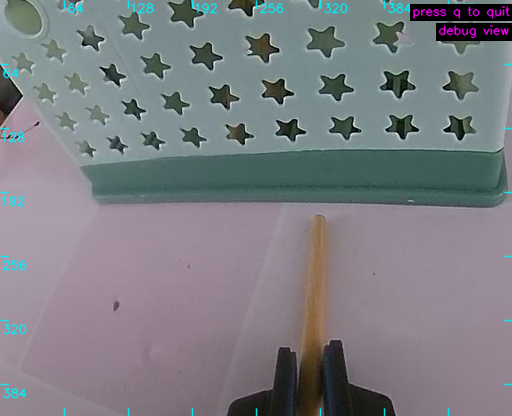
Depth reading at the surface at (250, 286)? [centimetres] 15.3 cm
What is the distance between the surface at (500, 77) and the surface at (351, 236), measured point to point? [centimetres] 7.4 cm
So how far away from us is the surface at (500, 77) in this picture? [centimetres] 10.8 cm
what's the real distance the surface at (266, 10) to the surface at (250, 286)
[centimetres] 9.1 cm
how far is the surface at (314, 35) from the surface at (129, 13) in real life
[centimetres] 5.6 cm
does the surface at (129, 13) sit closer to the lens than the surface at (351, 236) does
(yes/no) yes
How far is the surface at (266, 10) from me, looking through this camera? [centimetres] 11.3 cm
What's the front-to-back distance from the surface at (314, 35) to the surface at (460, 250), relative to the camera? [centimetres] 2.0 cm
